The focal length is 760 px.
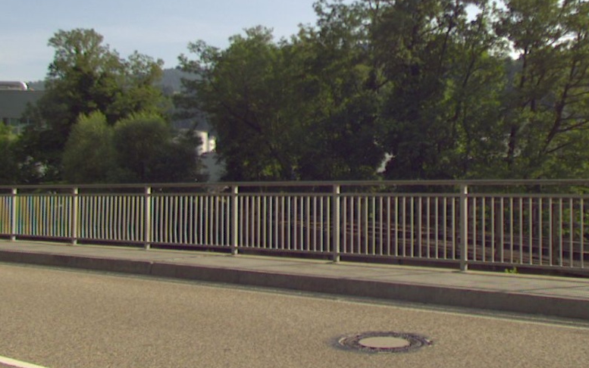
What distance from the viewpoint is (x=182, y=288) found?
10.6m

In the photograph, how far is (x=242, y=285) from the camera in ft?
34.5

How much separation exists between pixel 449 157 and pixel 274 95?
65.9ft

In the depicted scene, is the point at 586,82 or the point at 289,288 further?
the point at 586,82

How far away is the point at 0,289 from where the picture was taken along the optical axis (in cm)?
1104

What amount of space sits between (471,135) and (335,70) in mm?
9313

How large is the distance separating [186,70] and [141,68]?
16.5 metres

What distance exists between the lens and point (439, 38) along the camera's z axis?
4691cm

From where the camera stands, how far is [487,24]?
4738 centimetres

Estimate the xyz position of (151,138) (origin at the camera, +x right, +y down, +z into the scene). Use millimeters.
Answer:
(-9404, -2895, 50311)

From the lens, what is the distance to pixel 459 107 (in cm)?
4285

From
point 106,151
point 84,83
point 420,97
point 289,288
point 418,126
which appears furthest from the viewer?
point 84,83

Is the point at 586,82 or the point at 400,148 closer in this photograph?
the point at 586,82

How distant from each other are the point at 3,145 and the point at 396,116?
3309 centimetres

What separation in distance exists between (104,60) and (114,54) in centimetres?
103

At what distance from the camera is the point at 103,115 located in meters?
61.0

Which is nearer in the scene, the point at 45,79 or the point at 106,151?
the point at 106,151

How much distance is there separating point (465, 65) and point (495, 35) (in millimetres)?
4454

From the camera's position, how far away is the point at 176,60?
44564mm

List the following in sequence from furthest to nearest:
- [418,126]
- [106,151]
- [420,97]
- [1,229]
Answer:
1. [106,151]
2. [420,97]
3. [418,126]
4. [1,229]

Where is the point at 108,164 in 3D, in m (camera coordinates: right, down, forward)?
(-12.18, -1.24, 50.13)

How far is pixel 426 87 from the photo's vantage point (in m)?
43.3

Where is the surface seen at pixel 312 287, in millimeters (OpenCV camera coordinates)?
(239, 1288, 9751)
